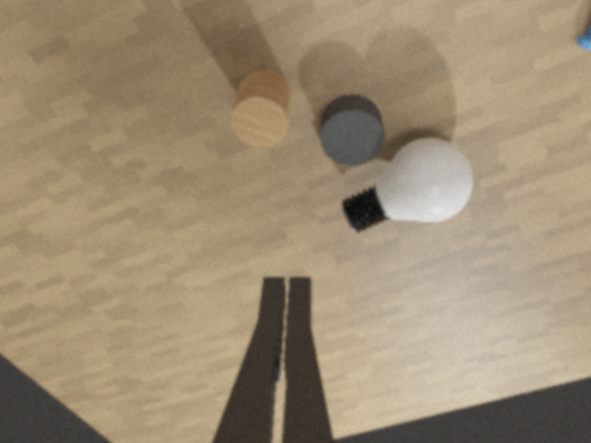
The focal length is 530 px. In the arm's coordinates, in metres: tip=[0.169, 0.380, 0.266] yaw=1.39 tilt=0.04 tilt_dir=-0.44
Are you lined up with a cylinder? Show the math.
Cylinder: pixel (261, 109)
Where the gripper would land: (308, 28)
Gap right in the image ≈ -0.026 m
Gap up in the image ≈ -0.033 m
Image right, in the arm's axes = (cos(yaw), sin(yaw)) = (cos(1.39), sin(1.39)) = (0.180, 0.984)
Image up, in the arm's axes = (-sin(yaw), cos(yaw)) = (-0.984, 0.180)
Move = gap right × image right + gap up × image up = -0.026 × (0.180, 0.984) + (-0.033) × (-0.984, 0.180) = (0.028, -0.032) m
New position = tip + move = (0.169, 0.380) + (0.028, -0.032) = (0.197, 0.348) m
Length of the move = √(0.028² + (-0.032)²) = 0.043 m
Lined up (within 0.02 m)? 0.043 ≥ 0.02, so no
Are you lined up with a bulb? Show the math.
Bulb: pixel (414, 187)
Where the gripper would land: (308, 28)
Gap right in the image ≈ 0.061 m
Gap up in the image ≈ -0.080 m
Image right, in the arm's axes = (cos(yaw), sin(yaw)) = (cos(1.39), sin(1.39)) = (0.180, 0.984)
Image up, in the arm's axes = (-sin(yaw), cos(yaw)) = (-0.984, 0.180)
Move = gap right × image right + gap up × image up = 0.061 × (0.180, 0.984) + (-0.080) × (-0.984, 0.180) = (0.090, 0.046) m
New position = tip + move = (0.169, 0.380) + (0.090, 0.046) = (0.259, 0.426) m
Length of the move = √(0.090² + 0.046²) = 0.101 m
Lined up (within 0.02 m)? 0.101 ≥ 0.02, so no
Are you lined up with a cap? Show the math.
Cap: pixel (351, 131)
Where the gripper would land: (308, 28)
Gap right in the image ≈ 0.026 m
Gap up in the image ≈ -0.056 m
Image right, in the arm's axes = (cos(yaw), sin(yaw)) = (cos(1.39), sin(1.39)) = (0.180, 0.984)
Image up, in the arm's axes = (-sin(yaw), cos(yaw)) = (-0.984, 0.180)
Move = gap right × image right + gap up × image up = 0.026 × (0.180, 0.984) + (-0.056) × (-0.984, 0.180) = (0.060, 0.016) m
New position = tip + move = (0.169, 0.380) + (0.060, 0.016) = (0.229, 0.396) m
Length of the move = √(0.060² + 0.016²) = 0.062 m
Lined up (within 0.02 m)? 0.062 ≥ 0.02, so no
